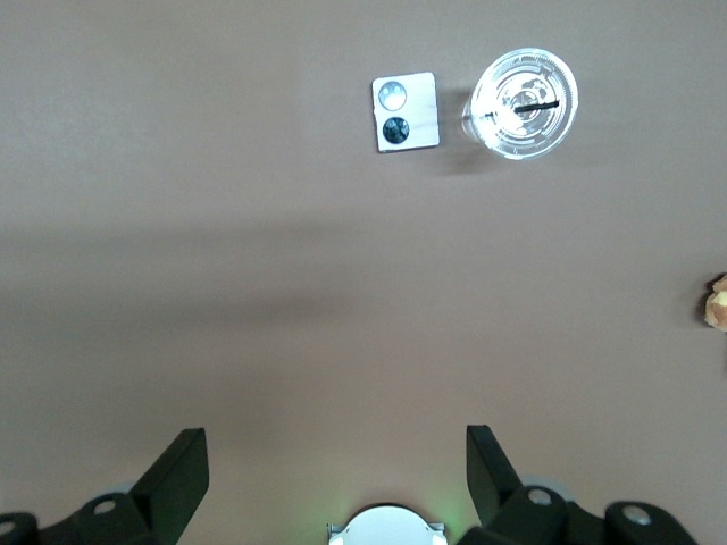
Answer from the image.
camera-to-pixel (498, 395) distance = 63.6 centimetres.
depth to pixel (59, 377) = 64.4 centimetres.
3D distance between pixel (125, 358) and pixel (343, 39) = 52.7 centimetres.
